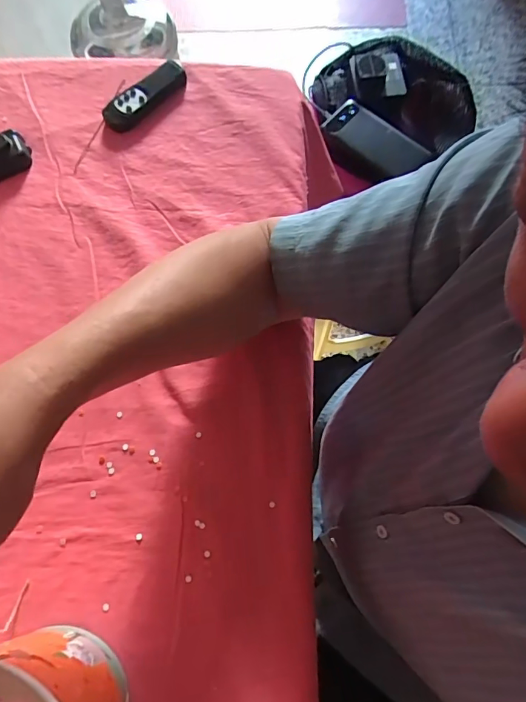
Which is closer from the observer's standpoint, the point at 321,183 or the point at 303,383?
the point at 303,383

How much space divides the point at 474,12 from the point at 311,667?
2.242 meters

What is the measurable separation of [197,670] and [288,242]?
1.183ft

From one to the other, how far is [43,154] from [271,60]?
5.524ft

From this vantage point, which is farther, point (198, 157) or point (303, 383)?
point (198, 157)

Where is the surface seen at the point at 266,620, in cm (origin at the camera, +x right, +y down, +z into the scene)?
(0.3, 23.2, 38.6)

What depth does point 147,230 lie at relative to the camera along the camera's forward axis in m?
0.498

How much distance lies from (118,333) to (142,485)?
19.6 cm

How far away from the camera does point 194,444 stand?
1.402 feet

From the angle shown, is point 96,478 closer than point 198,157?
Yes

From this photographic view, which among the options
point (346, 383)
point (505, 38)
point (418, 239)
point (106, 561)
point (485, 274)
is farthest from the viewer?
point (505, 38)

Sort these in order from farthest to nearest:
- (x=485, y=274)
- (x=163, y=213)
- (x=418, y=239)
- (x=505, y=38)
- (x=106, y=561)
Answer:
(x=505, y=38)
(x=163, y=213)
(x=106, y=561)
(x=418, y=239)
(x=485, y=274)

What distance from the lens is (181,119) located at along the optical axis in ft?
1.794

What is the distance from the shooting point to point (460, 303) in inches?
11.38

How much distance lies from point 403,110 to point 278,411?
19.71 inches

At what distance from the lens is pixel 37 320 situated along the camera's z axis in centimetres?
46.7

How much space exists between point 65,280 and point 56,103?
0.250 m

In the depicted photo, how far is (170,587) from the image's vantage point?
389 millimetres

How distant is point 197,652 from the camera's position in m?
0.375

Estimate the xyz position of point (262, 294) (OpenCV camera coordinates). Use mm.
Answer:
(-1, -47, 375)

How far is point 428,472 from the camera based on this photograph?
31.9 centimetres

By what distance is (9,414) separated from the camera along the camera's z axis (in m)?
0.220

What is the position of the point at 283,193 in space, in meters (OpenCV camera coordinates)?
(0.023, -0.180, 0.511)
